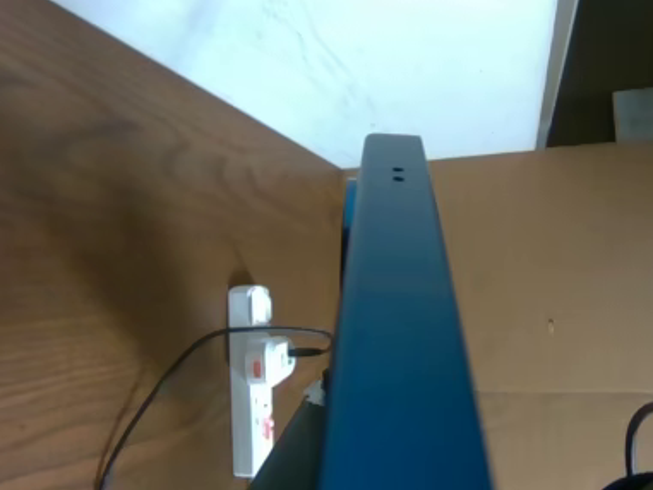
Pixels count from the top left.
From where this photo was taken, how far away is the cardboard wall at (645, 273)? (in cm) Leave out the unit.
85.2
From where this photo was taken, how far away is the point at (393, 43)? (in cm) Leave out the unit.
48.7
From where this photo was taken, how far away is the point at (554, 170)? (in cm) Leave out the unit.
90.6
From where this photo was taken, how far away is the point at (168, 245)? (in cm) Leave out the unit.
52.9
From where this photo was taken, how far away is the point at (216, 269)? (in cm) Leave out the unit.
60.9
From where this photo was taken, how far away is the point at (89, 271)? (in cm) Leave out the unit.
43.1
